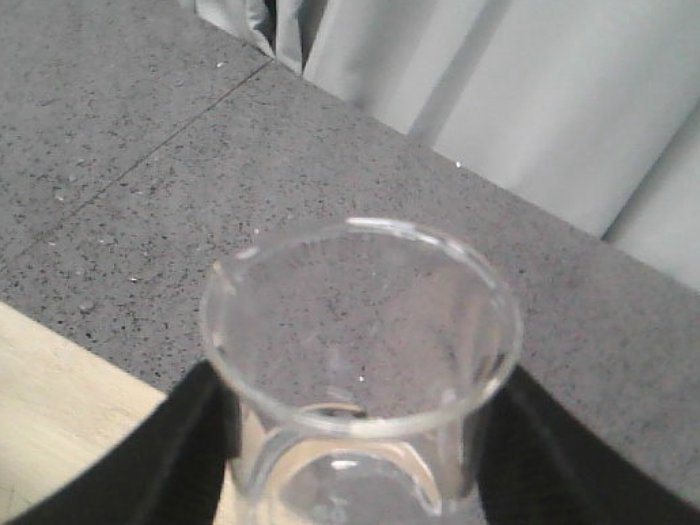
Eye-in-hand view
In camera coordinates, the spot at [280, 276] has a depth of 0.122 m.
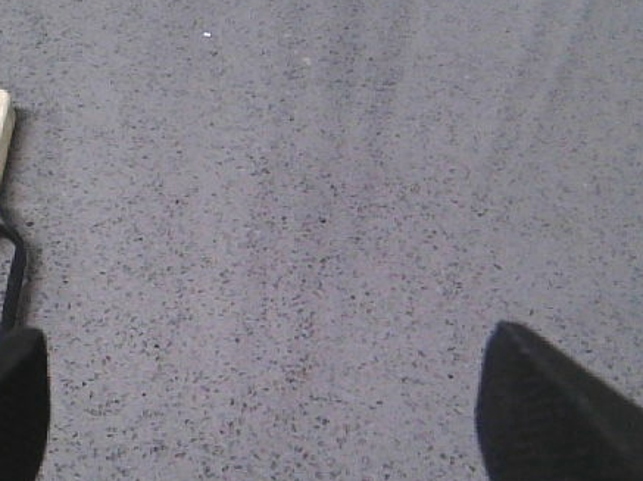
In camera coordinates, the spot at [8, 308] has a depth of 0.303 m.
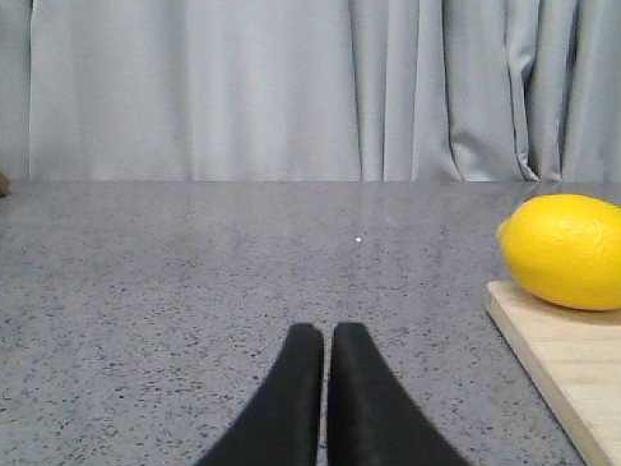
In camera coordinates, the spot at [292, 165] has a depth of 0.722 m.
